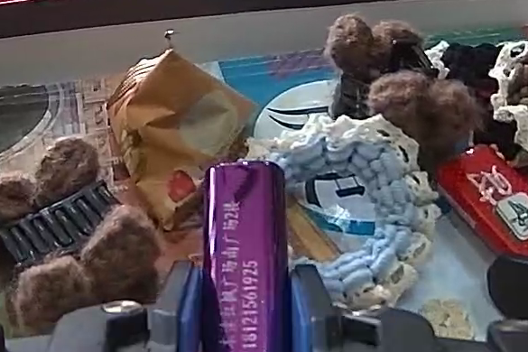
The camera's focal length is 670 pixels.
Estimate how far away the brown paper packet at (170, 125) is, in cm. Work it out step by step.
Real size: about 3.9 cm
Edges: (127, 176), (213, 75)
Size in the image = sqrt((213 - 127)^2 + (176 - 75)^2) = 133 px
Distance = focal length * real size / size in the image = 670 * 3.9 / 133 = 19.6 cm
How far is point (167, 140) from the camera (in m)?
0.195
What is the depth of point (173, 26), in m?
0.257
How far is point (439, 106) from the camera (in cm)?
19.5
